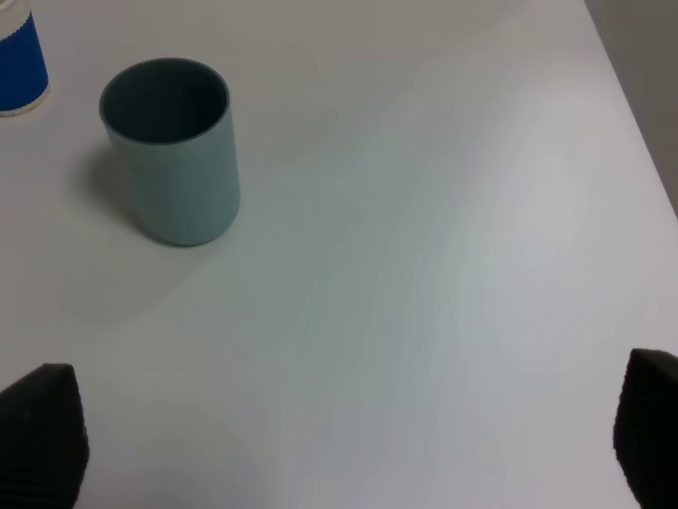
Where is the pale teal cup vertically relative to where my hand is pointing, in the wrist camera image in cm? Reply in plain English. -> The pale teal cup is 1.1 cm up.
How far do I shift left or right to line up with the pale teal cup in cm? Reply in plain English. -> My estimate is 10.6 cm left.
Estimate how much forward motion is left before the fingertips draw even with the pale teal cup. [cm] Reply in plain English. -> 29.3 cm more.
